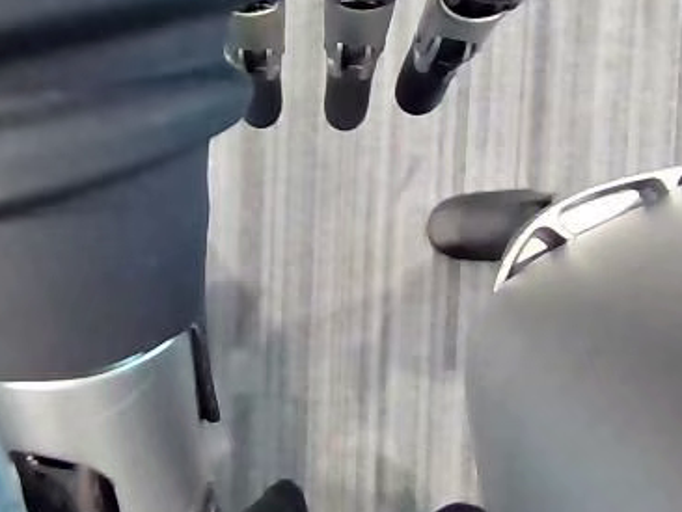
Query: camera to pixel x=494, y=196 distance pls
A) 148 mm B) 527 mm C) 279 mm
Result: B)
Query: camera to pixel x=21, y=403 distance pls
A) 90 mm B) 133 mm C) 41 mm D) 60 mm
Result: D)
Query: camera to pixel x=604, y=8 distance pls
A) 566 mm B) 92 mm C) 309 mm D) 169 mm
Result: A)
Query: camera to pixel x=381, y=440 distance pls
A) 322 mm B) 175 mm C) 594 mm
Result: C)
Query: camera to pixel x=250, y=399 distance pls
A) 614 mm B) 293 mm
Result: A)
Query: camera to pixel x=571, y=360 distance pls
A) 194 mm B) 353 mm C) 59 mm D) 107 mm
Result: D)
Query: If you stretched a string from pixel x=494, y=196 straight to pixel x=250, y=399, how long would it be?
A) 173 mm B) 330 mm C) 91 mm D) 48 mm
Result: B)
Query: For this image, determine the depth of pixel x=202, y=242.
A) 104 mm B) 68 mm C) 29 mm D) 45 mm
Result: B)
